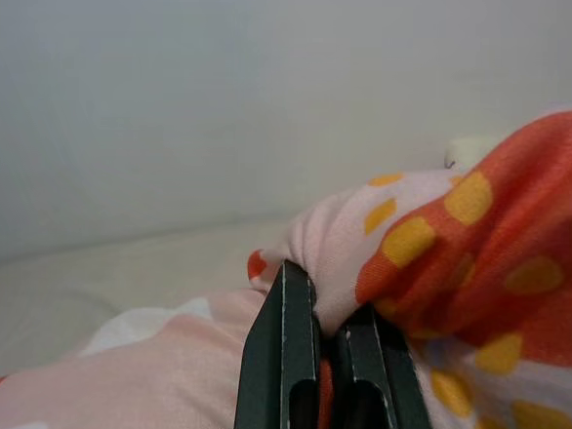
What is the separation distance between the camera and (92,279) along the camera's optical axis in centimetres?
78.7

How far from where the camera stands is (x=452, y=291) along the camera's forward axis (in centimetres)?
6.9

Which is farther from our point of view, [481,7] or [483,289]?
[481,7]

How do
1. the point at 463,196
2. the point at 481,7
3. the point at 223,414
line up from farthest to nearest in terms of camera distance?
1. the point at 481,7
2. the point at 223,414
3. the point at 463,196

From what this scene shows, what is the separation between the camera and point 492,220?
6.5 centimetres

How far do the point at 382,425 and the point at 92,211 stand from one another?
952 mm

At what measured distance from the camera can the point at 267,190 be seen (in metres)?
0.900

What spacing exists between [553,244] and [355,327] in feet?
0.116

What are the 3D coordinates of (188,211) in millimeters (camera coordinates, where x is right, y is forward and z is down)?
(-220, 909, -7)

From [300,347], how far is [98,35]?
92.4cm

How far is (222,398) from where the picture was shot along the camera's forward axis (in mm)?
94

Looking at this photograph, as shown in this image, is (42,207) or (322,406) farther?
(42,207)

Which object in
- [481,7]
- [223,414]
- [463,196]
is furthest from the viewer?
[481,7]

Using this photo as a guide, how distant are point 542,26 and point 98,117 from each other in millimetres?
950

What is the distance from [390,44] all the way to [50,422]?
87.7cm

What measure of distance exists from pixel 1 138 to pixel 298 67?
645 mm

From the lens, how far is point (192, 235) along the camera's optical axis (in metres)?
0.886

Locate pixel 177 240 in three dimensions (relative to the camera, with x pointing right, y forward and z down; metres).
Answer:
(-0.238, 0.877, 0.057)

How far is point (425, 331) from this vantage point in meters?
0.075

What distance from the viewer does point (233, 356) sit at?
106 mm

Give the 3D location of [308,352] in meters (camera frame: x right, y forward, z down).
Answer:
(0.004, 0.069, 0.024)

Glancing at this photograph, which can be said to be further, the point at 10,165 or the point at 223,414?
the point at 10,165

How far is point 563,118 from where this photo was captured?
0.061 meters
